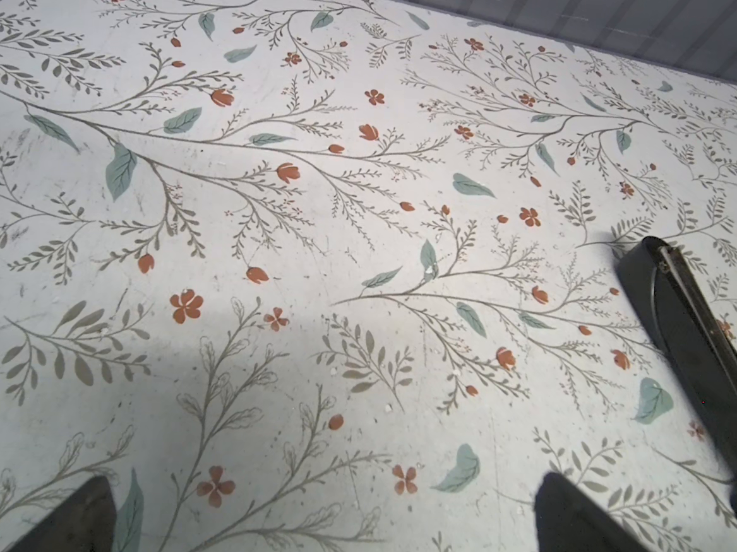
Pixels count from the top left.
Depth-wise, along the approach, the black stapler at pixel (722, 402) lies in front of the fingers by 11.0 centimetres.
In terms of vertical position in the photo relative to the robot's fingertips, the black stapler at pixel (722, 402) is further up.
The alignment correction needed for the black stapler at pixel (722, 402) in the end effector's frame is 22.0 centimetres to the right and 8.3 centimetres down.
